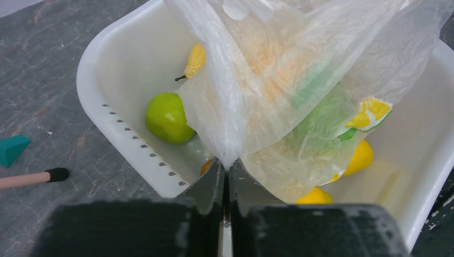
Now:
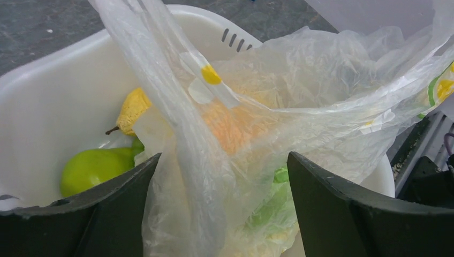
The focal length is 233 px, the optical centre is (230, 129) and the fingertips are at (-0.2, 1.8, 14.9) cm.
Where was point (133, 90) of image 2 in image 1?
[195, 45]
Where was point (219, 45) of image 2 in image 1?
out of view
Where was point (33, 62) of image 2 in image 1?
[119, 19]
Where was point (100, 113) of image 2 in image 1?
[171, 63]
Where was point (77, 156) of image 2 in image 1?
[155, 97]
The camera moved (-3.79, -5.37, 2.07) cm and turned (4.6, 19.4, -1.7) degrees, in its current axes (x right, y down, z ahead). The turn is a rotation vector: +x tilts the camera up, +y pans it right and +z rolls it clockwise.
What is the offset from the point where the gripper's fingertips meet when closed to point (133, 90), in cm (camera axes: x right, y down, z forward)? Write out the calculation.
Same point in image 1: (195, 45)
Lens distortion: small
Corrected for the turn = (195, 45) rotated by (-4.6, -19.4, 1.7) degrees = (111, 55)
Shift in y = 55 − 90 = -35 px
Pixels from centre = 55 − 129 = -74 px
Depth = (focal length × move down − pixels from centre × move ahead) / shift = (233 × (-5.37) − (-74) × 2.07) / (-35) = (-1251.21 − (-153.18)) / (-35) = -1098.03 / (-35) = 31.4 cm
Right of the camera ≈ -13.3 cm
Down from the camera ≈ -5.3 cm
Offset = (right, down, depth) − fingertips = (-13.3, -5.3, 31.4) − (-0.2, 1.8, 14.9) = (-13.1, -7.1, 16.5) cm
Between the fingers? no
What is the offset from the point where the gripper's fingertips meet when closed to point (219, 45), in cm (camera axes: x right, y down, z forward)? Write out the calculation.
Same point in image 1: out of view, so can't triangulate
Depth by eye ≈ 29.9 cm
Right of the camera = (x − centre x) × depth / focal length = (219 − 230) × 29.9 / 233 = -1.4 cm
Down from the camera = (y − centre y) × depth / focal length = (45 − 129) × 29.9 / 233 = -10.8 cm
Offset = (right, down, depth) − fingertips = (-1.4, -10.8, 29.9) − (-0.2, 1.8, 14.9) = (-1.2, -12.6, 15.0) cm
Between the fingers? no
